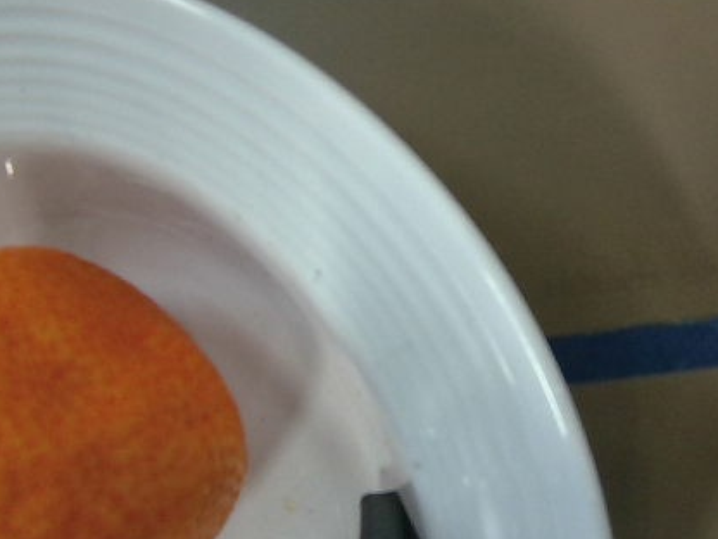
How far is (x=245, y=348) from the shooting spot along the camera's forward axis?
6.34 inches

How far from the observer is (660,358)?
0.147 metres

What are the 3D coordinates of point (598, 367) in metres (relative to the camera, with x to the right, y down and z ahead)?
(0.045, 0.018, 0.151)

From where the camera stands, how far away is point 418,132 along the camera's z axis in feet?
0.502

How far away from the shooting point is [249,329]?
159mm

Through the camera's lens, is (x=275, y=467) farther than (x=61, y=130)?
Yes

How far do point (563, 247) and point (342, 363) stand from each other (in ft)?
0.152

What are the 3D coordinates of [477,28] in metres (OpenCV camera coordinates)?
(0.022, -0.044, 0.145)

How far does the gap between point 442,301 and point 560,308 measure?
0.040 m

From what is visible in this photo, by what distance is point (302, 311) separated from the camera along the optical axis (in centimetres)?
14.5

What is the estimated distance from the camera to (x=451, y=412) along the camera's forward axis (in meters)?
0.126

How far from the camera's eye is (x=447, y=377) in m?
0.125

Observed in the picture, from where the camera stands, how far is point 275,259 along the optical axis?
0.435 ft

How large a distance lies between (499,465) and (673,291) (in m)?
0.049

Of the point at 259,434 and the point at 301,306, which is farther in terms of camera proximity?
the point at 259,434

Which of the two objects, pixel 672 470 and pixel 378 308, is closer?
pixel 378 308

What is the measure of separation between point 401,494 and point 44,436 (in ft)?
0.191

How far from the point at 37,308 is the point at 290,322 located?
0.044 metres

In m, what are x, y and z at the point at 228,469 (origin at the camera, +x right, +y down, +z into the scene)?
(-0.023, 0.036, 0.145)

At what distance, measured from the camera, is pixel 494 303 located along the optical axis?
11.7 centimetres

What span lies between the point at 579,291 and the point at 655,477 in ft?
0.128
